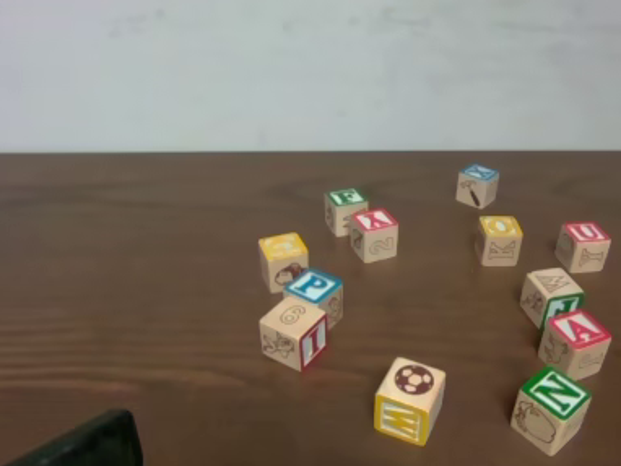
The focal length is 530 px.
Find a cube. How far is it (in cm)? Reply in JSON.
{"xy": [410, 393], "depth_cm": 27.6}
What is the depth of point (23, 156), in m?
0.566
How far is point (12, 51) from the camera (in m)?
0.514
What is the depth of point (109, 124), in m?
0.564
